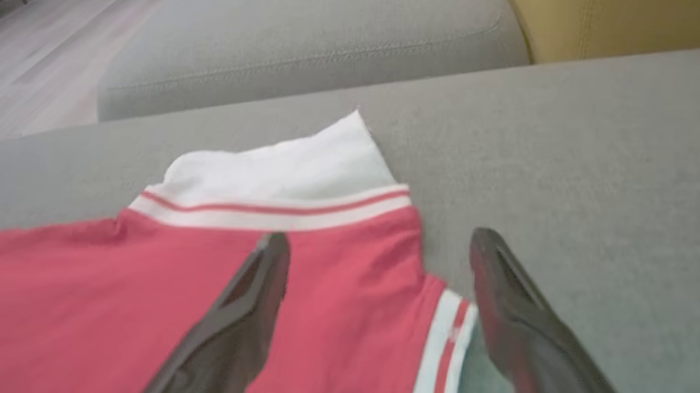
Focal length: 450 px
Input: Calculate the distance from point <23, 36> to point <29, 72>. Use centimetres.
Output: Straight line: 57.2 centimetres.
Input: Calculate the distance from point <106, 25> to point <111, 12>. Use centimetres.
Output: Straight line: 20.3 centimetres.
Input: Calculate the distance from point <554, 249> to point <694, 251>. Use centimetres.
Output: Straight line: 5.8 centimetres.
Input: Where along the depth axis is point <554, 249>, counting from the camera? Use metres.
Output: About 0.196 metres.
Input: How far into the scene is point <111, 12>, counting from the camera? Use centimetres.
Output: Estimated at 215.9 centimetres.
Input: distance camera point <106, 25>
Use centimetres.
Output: About 200.4 centimetres.
